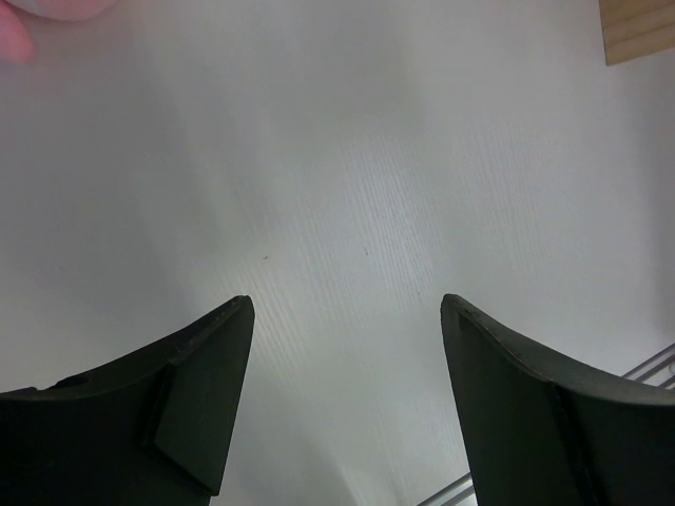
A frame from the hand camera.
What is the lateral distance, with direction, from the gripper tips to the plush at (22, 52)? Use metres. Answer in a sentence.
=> Taken left-right from the claw, the plush at (22, 52) is located 0.199 metres to the left.
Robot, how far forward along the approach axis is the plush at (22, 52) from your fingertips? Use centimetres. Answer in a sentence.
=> Along the tool axis, the plush at (22, 52) sits beyond the tool tip by 17.2 centimetres.
